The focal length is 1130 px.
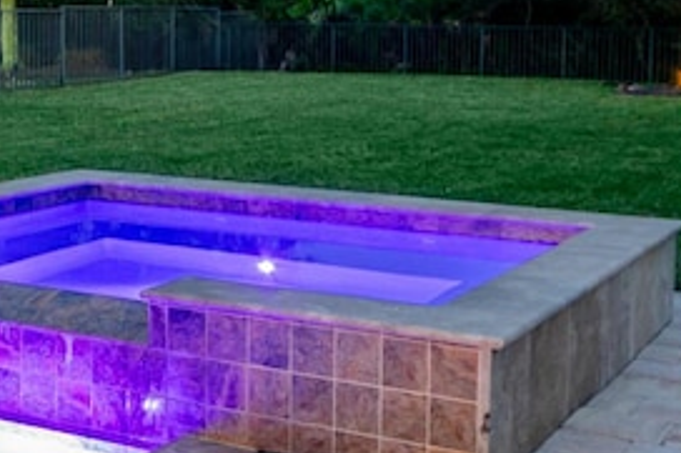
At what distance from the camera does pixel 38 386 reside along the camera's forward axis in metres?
4.01

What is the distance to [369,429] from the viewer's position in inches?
138

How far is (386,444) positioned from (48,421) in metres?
1.27

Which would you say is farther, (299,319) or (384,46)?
(384,46)

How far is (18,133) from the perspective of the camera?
12773 mm

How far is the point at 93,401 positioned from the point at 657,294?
2553 millimetres

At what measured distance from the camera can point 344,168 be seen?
9.92m

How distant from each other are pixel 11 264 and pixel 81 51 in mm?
17019

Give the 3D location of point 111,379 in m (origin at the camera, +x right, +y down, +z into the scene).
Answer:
(-0.78, 0.51, 3.87)

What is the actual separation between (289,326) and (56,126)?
1081 cm

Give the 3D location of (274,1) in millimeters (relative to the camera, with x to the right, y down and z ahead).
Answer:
(-1592, -5408, 26763)

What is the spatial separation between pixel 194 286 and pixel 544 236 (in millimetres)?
2238

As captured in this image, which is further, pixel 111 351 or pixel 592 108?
pixel 592 108

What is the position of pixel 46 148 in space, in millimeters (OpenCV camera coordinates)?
(-2989, -785, 11330)

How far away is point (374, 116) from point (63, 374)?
37.3 ft

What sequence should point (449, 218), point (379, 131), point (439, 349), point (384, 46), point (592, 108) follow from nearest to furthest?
1. point (439, 349)
2. point (449, 218)
3. point (379, 131)
4. point (592, 108)
5. point (384, 46)

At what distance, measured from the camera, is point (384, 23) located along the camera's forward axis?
82.7ft

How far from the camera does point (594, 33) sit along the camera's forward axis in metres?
22.7

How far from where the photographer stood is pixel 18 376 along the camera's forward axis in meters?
4.04

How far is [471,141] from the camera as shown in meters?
12.2

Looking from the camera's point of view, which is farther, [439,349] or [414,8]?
[414,8]

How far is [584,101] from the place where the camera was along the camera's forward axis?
57.8ft

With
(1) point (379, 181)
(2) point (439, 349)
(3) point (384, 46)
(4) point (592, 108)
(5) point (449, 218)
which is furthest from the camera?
(3) point (384, 46)
